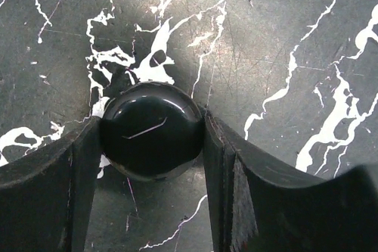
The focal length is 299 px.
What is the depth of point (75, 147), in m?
0.10
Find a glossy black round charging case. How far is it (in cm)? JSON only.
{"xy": [151, 119], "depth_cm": 13.3}
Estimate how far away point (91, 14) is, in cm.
14.3
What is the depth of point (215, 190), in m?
0.12
